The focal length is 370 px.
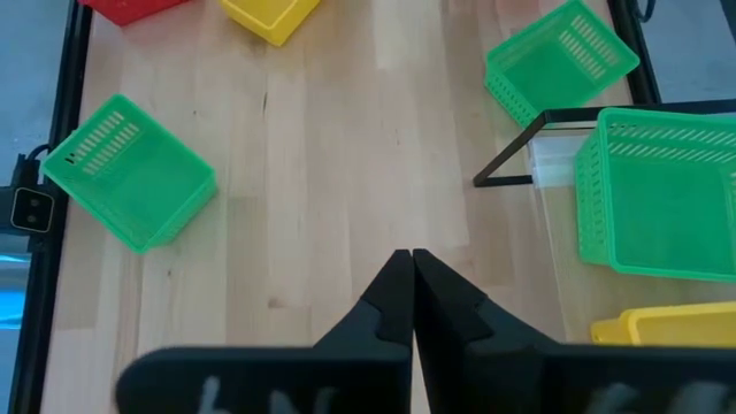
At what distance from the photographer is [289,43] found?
1.627 ft

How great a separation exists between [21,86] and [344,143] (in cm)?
134.3

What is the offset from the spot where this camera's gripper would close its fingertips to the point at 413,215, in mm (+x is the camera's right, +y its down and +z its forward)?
(45, -6, 337)

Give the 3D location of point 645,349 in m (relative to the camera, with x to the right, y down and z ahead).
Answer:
(0.027, 0.014, 0.035)

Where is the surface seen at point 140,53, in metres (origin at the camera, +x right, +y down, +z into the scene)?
(-0.302, -0.202, 0.488)

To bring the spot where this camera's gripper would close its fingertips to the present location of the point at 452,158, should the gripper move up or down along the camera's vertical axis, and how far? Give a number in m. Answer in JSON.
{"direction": "up", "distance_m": 0.078}

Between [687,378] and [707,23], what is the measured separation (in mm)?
2064

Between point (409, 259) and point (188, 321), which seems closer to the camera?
point (409, 259)

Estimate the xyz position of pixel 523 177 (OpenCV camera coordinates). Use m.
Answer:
(0.197, -0.035, 0.462)

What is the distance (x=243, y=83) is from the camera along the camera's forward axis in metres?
0.481

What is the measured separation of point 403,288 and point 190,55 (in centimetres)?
52.3

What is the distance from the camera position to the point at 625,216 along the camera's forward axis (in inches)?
11.42

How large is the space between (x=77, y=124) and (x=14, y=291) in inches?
8.49

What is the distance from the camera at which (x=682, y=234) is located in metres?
0.288

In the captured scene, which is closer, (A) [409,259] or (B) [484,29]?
(A) [409,259]

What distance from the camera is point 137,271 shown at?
42.3 centimetres

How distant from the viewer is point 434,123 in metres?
0.475

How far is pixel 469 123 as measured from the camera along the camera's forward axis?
0.476 m

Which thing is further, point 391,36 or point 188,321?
point 391,36

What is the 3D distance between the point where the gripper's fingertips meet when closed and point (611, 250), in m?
0.194

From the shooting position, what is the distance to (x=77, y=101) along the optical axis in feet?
1.555

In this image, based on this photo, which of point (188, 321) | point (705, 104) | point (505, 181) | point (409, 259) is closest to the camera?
point (409, 259)

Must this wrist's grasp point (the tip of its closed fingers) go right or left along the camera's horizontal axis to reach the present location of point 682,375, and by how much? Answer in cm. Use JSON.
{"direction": "right", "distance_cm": 1.9}

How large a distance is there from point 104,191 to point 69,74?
178 mm

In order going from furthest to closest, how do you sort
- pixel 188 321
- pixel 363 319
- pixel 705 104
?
pixel 188 321 → pixel 705 104 → pixel 363 319

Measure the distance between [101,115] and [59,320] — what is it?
0.234m

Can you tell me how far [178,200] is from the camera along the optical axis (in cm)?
44.0
